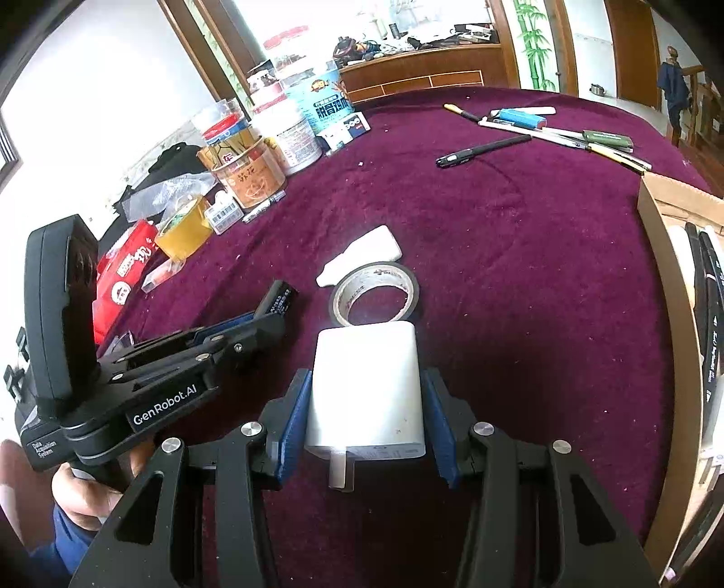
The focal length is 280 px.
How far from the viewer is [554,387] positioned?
0.380ft

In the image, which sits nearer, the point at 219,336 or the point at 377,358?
the point at 377,358

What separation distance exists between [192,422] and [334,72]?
0.499 m

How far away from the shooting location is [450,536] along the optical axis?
0.303 feet

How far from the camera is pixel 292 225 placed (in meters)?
0.286

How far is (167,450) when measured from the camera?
6.0 centimetres

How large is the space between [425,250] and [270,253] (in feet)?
0.509

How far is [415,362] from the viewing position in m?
0.110

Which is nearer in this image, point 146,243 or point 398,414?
point 398,414

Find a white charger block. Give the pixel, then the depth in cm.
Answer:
(367,384), 10.6 cm

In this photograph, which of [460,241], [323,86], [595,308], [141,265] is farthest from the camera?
[141,265]

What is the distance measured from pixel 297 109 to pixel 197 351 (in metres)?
0.373

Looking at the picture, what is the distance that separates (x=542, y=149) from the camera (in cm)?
23.7

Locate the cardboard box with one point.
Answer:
[670,280]

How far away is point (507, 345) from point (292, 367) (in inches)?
5.31

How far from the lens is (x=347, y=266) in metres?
0.192

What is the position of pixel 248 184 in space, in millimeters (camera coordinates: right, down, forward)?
(-150, -159, 317)

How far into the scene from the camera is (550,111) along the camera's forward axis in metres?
0.288

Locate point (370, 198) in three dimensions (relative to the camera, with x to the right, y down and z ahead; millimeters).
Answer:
(7, -107, 264)
